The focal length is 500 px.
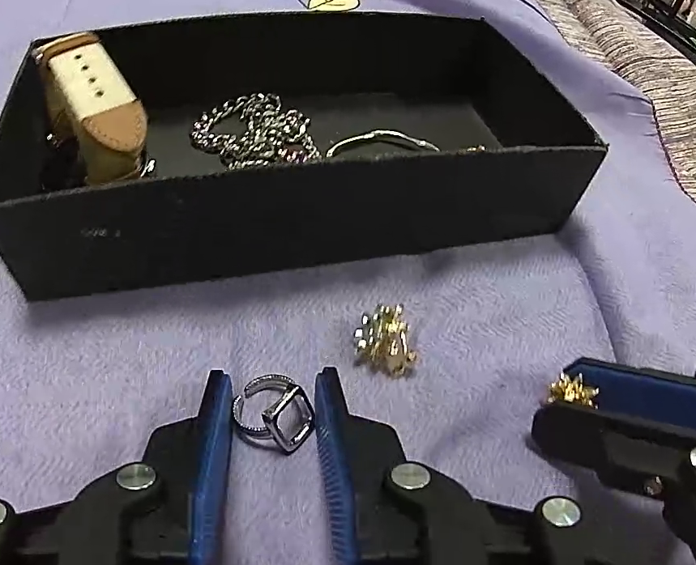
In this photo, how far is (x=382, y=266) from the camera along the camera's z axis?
6.35 inches

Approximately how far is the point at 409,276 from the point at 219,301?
0.061 m

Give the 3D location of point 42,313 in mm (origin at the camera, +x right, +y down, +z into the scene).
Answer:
(-91, 10, 128)

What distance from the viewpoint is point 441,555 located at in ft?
0.212

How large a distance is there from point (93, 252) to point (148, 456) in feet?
0.206

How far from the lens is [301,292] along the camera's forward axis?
150 millimetres

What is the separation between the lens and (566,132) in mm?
171

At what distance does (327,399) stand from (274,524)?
0.111 feet

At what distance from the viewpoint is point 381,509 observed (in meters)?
0.078

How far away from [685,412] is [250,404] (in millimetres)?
126

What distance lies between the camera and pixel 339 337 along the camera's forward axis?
14.4 centimetres

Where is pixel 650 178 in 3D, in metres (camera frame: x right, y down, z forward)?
(0.184, -0.058, 0.254)

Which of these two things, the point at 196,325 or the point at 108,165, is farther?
the point at 196,325

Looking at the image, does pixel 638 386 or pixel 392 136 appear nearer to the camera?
pixel 638 386

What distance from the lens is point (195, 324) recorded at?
5.41 inches

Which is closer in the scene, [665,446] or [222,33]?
[665,446]

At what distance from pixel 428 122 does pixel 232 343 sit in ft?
0.443

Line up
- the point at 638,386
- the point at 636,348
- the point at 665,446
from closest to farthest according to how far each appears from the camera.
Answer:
1. the point at 665,446
2. the point at 638,386
3. the point at 636,348

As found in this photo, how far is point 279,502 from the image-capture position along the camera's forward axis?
112 millimetres

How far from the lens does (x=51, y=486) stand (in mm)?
100

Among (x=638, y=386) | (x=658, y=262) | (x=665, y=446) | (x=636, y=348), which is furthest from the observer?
(x=658, y=262)

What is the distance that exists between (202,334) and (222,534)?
57 millimetres

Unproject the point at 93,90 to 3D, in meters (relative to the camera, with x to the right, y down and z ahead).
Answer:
(-0.066, -0.051, 0.111)
